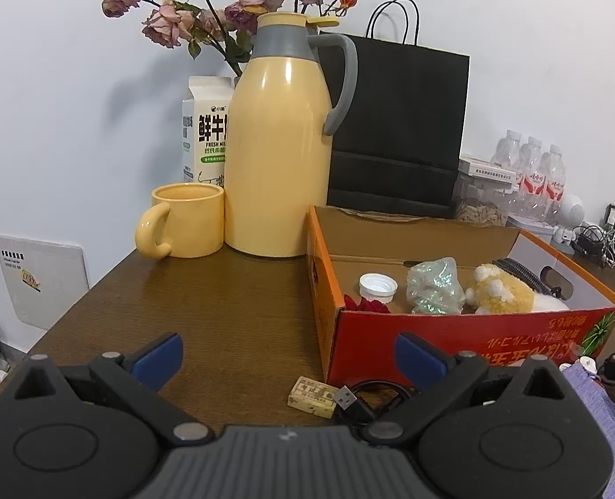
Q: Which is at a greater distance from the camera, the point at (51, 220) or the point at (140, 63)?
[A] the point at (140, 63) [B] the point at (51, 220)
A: [B] the point at (51, 220)
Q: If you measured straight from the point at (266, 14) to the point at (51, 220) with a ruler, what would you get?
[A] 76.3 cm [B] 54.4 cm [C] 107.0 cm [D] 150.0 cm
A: [A] 76.3 cm
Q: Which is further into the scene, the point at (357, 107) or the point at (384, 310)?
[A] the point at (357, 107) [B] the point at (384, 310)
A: [A] the point at (357, 107)
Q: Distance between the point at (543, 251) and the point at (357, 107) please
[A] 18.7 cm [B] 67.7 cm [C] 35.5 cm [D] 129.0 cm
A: [C] 35.5 cm
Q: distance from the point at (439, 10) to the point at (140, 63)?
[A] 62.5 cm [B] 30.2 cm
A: [A] 62.5 cm
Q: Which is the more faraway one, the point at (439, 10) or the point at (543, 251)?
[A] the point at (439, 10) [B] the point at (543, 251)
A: [A] the point at (439, 10)
